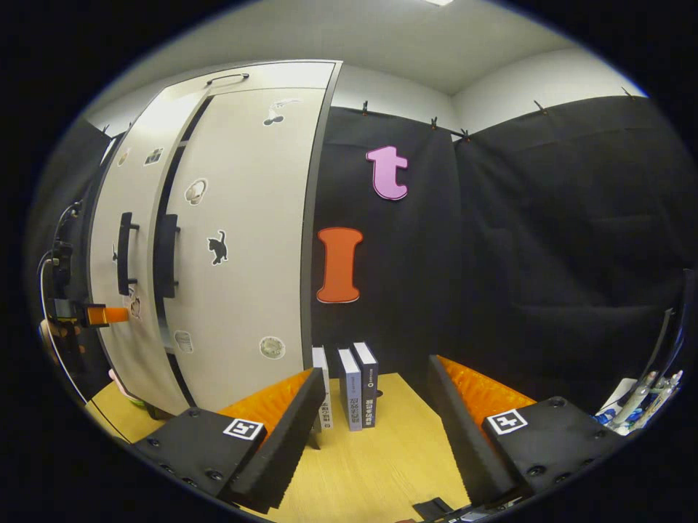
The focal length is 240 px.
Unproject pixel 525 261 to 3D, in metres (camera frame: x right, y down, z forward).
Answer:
(0.682, -0.003, 0.710)

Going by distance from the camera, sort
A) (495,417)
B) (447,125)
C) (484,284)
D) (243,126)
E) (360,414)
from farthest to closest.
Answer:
1. (447,125)
2. (484,284)
3. (360,414)
4. (243,126)
5. (495,417)

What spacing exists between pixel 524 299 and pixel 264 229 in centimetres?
90.9

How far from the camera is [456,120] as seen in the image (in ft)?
3.977

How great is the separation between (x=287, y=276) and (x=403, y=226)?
67.8cm

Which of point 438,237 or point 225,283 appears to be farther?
point 438,237

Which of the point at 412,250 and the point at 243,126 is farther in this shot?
the point at 412,250

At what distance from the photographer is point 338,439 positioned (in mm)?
446

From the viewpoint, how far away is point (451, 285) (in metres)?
0.963

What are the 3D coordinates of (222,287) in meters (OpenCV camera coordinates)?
(-0.204, 0.045, 0.330)

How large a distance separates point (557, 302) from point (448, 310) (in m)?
0.500

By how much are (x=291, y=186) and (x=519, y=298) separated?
895mm

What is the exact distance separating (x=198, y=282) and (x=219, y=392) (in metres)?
0.245

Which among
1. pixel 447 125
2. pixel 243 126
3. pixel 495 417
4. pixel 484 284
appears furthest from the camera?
pixel 447 125

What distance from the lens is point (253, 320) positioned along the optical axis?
34.3 centimetres

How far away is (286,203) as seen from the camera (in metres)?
0.353

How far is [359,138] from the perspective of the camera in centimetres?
88.9

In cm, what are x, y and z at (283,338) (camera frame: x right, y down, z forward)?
(-11.2, 14.3, 35.5)

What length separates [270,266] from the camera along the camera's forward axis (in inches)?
13.77

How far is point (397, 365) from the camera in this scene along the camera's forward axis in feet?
2.982

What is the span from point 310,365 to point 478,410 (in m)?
0.350

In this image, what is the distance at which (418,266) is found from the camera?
0.932 metres

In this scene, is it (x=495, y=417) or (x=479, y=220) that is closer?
(x=495, y=417)
